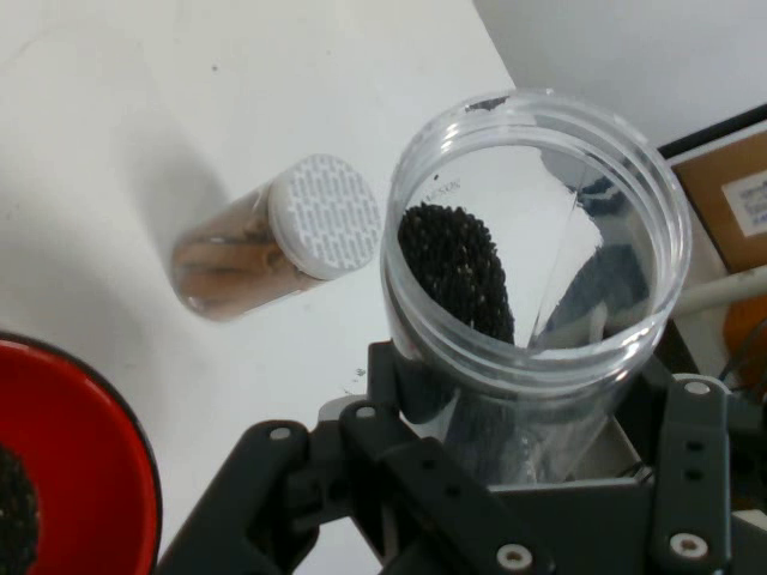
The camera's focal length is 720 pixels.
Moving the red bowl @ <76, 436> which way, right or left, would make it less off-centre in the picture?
right
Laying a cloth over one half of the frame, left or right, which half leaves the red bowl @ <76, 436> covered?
left
